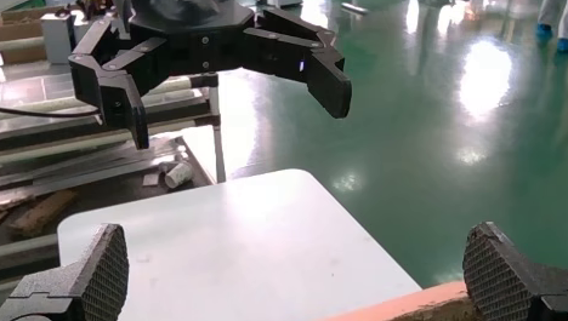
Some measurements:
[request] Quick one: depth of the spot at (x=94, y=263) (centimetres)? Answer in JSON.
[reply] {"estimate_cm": 12.1}
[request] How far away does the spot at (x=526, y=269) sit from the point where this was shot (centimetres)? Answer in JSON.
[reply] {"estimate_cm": 12.1}
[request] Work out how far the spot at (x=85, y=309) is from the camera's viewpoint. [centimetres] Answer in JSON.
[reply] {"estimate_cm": 10.9}
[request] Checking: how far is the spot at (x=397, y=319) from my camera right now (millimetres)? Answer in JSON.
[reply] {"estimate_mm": 477}
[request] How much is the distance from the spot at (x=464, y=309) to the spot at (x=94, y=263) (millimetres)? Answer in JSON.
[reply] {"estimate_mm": 456}
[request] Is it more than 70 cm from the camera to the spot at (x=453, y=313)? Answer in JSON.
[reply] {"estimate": false}
